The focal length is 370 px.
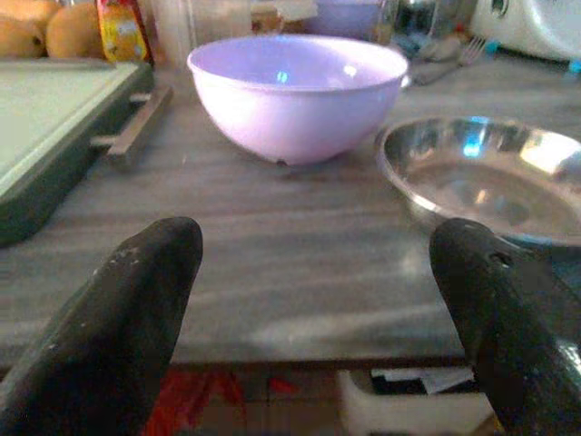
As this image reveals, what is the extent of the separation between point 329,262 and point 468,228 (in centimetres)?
9.7

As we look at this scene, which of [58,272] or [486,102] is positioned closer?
[58,272]

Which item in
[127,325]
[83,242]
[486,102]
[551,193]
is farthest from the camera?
[486,102]

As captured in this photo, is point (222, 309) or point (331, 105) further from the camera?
point (331, 105)

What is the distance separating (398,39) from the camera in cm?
53.7

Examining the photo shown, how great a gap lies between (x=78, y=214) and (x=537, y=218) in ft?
0.866

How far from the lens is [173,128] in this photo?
29.9cm

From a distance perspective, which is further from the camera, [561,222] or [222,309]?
[561,222]

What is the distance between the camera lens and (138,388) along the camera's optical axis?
66 mm

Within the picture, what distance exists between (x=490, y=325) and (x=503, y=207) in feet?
0.569

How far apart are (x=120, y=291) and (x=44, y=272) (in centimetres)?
14.4

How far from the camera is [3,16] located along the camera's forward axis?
0.421 meters

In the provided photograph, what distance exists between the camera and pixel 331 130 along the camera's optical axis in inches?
8.44

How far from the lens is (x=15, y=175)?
0.202 metres

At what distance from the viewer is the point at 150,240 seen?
0.080m

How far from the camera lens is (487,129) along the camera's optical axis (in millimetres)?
249

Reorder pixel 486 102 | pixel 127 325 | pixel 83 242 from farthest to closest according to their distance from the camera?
1. pixel 486 102
2. pixel 83 242
3. pixel 127 325

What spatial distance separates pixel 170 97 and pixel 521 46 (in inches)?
19.34

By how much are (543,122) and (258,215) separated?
29.1cm

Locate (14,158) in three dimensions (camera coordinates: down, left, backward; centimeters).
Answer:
(-3.7, 16.7, -21.9)

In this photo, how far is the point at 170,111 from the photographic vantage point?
12.94 inches

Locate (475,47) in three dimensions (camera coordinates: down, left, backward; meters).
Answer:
(-0.259, -0.273, -0.551)

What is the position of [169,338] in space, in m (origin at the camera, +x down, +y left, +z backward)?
(0.025, 0.027, -0.078)
